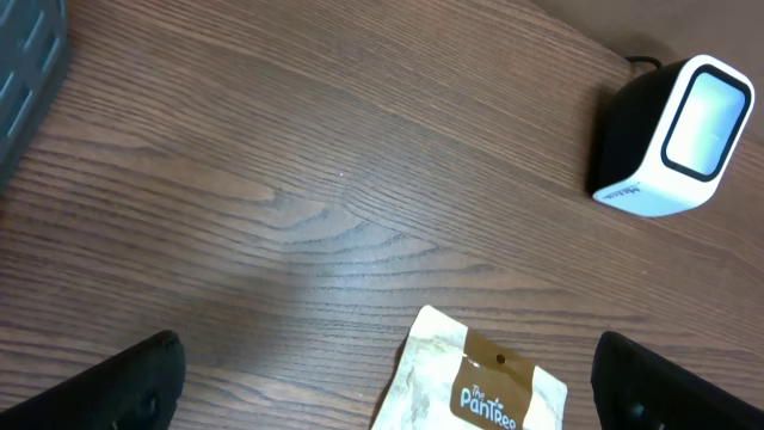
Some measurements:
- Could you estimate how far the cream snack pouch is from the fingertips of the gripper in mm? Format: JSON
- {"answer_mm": 221}
